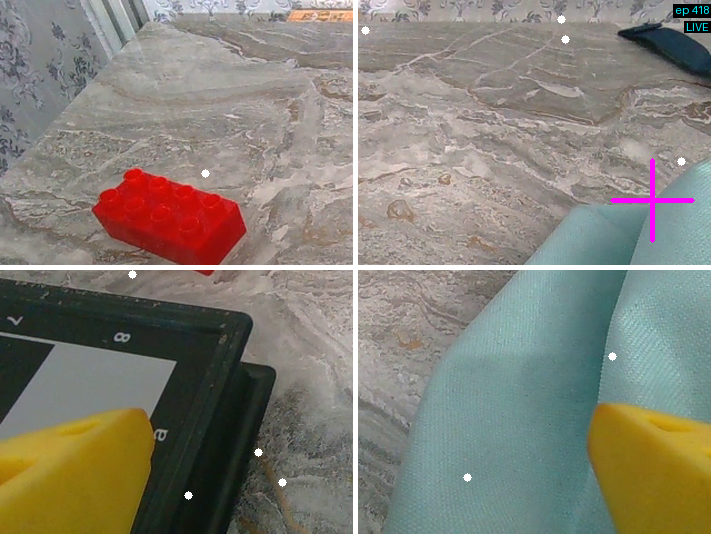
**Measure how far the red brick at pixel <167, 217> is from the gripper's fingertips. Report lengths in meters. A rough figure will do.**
0.15 meters from the fingertips.

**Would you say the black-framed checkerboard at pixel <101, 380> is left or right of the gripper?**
From what I can see, left.

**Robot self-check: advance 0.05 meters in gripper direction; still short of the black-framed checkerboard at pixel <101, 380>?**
No

